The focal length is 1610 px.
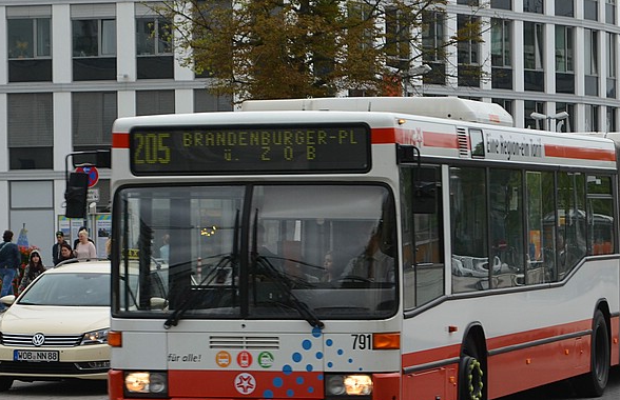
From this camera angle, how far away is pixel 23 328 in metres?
18.6

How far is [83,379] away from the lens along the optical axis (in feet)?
60.4

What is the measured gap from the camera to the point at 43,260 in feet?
197

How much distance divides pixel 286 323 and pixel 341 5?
15.6m

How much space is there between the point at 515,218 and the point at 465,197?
1278mm

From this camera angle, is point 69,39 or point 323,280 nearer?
point 323,280

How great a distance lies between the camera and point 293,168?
1225cm

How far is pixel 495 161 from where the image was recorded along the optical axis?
14455mm

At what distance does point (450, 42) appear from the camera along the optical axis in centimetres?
2651

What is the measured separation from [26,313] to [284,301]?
771 centimetres

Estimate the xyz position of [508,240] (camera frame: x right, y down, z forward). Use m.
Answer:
(1.82, 0.37, 14.69)

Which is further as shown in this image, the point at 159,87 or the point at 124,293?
the point at 159,87

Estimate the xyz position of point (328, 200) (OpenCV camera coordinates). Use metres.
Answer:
(0.14, 0.00, 12.19)

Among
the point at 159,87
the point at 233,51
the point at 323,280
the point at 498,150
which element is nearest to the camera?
the point at 323,280

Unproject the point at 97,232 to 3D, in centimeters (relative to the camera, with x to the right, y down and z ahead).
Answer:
(-636, 96, 4832)

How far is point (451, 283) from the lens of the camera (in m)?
13.2

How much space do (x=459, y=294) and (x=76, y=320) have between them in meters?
6.59

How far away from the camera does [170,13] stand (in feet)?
89.5

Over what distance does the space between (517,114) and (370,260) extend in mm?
56137

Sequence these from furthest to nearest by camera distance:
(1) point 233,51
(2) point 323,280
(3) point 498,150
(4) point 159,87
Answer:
(4) point 159,87 > (1) point 233,51 > (3) point 498,150 > (2) point 323,280

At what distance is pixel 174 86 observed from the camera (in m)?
58.8

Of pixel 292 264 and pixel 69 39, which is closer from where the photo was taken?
pixel 292 264

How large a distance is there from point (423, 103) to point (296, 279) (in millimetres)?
2934
